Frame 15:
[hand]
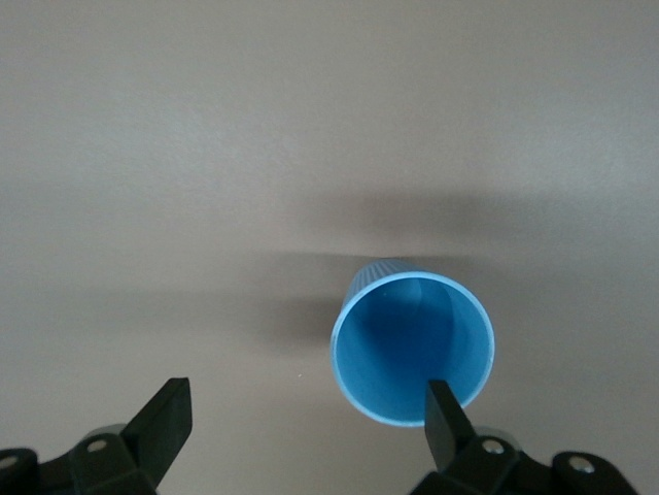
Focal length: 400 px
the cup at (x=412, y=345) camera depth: 27.1 centimetres
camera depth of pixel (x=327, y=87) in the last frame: 27.3 centimetres
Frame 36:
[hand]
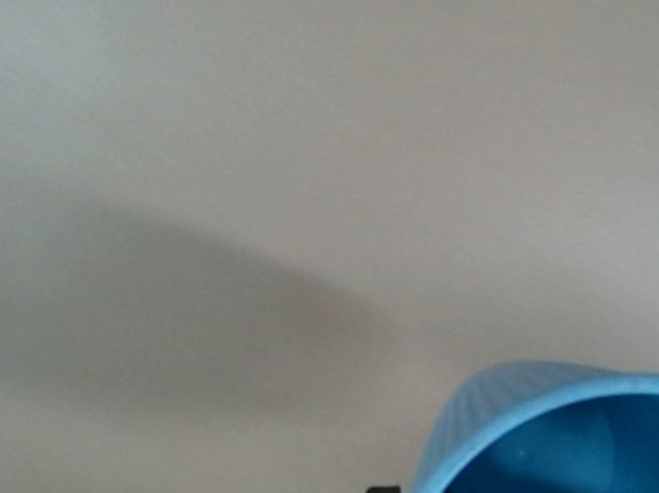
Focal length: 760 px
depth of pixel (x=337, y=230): 30.7 centimetres
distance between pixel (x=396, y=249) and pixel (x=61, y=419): 14.5 centimetres
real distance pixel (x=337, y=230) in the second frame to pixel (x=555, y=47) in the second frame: 11.7 centimetres
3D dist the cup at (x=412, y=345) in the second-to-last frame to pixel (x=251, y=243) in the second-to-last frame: 13.4 centimetres
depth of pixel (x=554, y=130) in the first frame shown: 27.8 centimetres
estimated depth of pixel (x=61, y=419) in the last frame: 30.8 centimetres
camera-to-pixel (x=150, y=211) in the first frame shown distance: 28.6 centimetres
